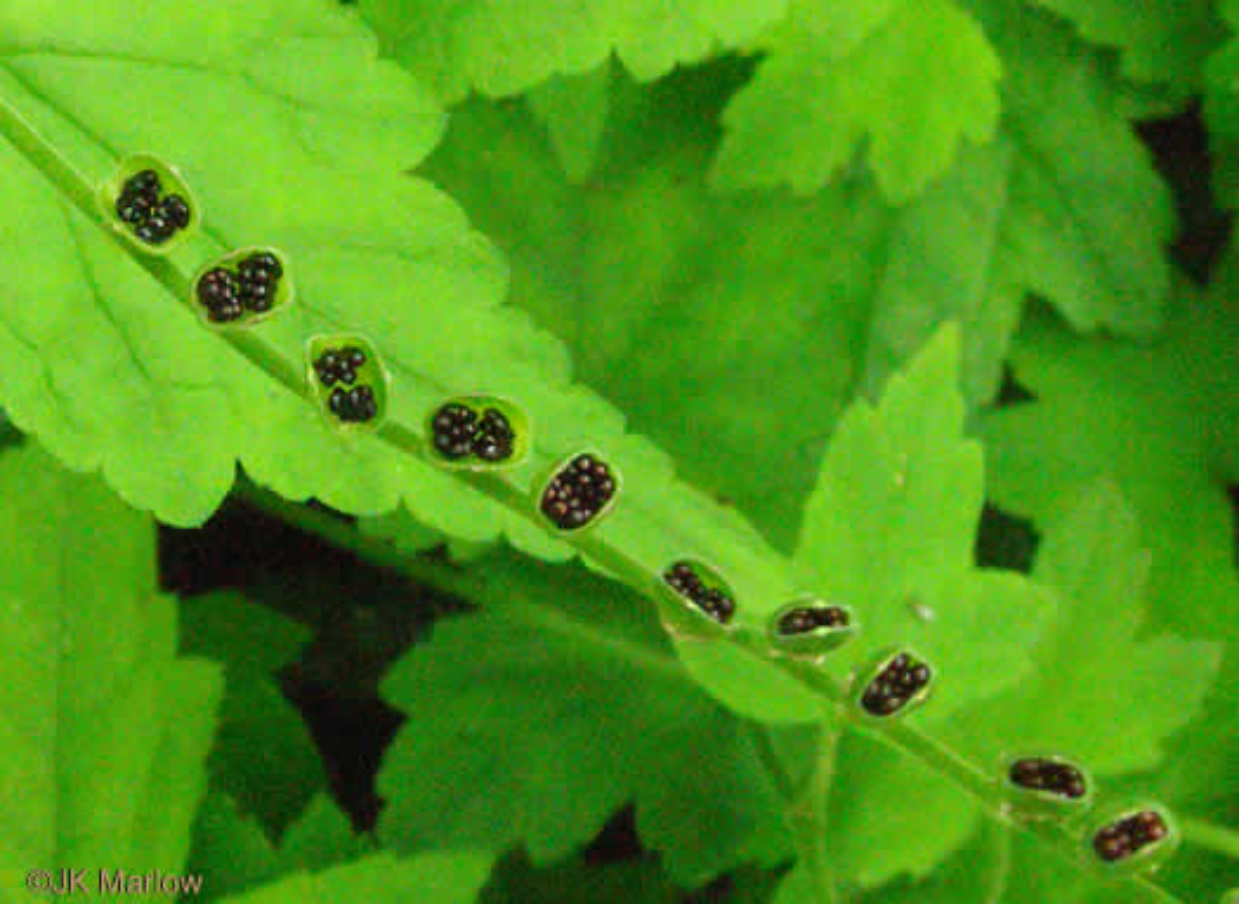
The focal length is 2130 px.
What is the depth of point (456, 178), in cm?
12.8
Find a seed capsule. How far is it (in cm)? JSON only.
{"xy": [241, 289], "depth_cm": 8.8}
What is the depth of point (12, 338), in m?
0.090
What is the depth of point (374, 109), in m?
0.094
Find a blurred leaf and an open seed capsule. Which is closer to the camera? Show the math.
Blurred leaf: at (567, 732), depth: about 12.7 cm
Open seed capsule: at (149, 204), depth: about 8.8 cm
Comparison: 8.8 < 12.7
Closer to the camera: open seed capsule
